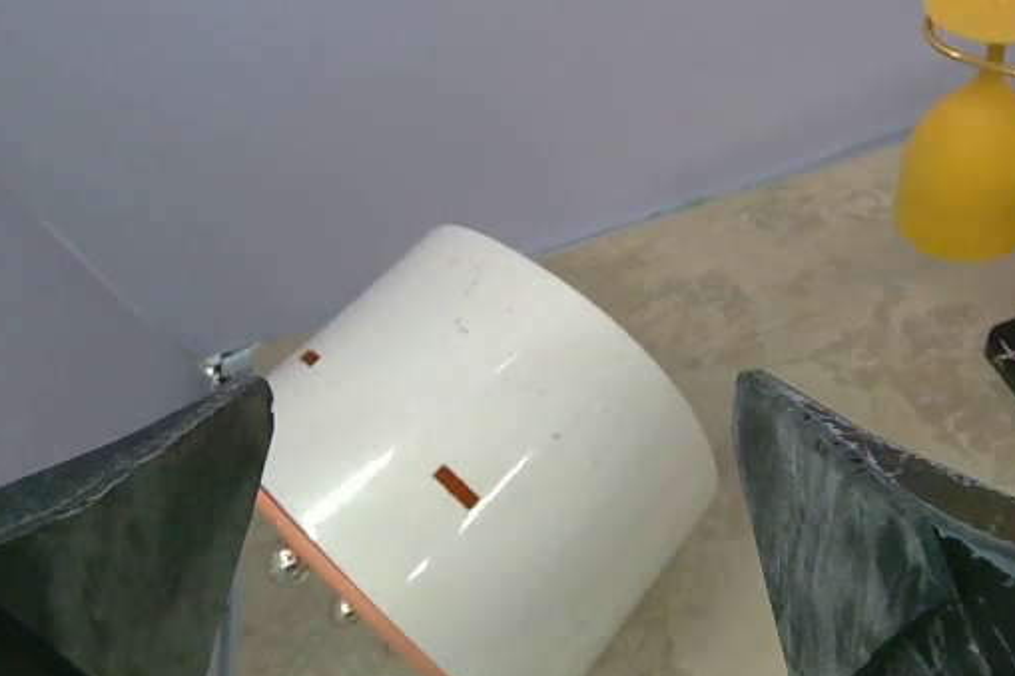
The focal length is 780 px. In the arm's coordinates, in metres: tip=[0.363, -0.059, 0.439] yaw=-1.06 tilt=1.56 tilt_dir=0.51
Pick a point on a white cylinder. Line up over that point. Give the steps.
White cylinder: pixel (489, 471)
Spot straight below the gripper: below the image
Gap right in the image ≈ -0.057 m
Gap up in the image ≈ 0.079 m
Image right, in the arm's axes = (cos(yaw), sin(yaw)) = (cos(-1.06), sin(-1.06)) = (0.489, -0.872)
Image up, in the arm's axes = (-sin(yaw), cos(yaw)) = (0.872, 0.489)
Move = gap right × image right + gap up × image up = -0.057 × (0.489, -0.872) + 0.079 × (0.872, 0.489) = (0.041, 0.088) m
New position = tip + move = (0.363, -0.059) + (0.041, 0.088) = (0.404, 0.029) m
Length of the move = √(0.041² + 0.088²) = 0.097 m
Lined up already (within 0.02 m)? 0.097 ≥ 0.02, so no
